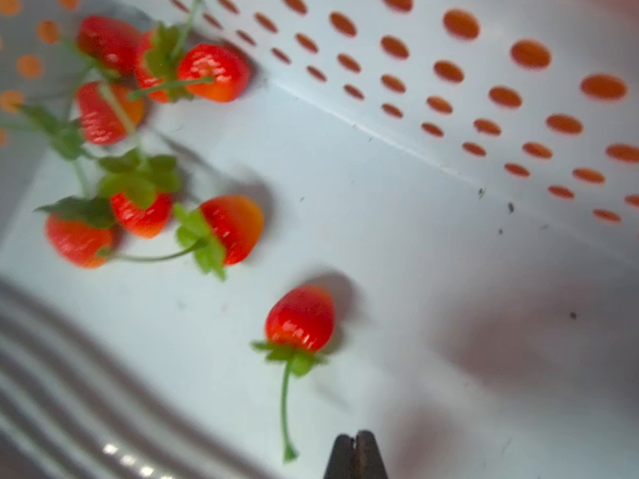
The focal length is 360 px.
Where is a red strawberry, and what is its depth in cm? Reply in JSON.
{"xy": [107, 38], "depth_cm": 14.6}
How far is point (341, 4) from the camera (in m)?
0.088
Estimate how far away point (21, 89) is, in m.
0.142
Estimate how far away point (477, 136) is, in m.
0.110
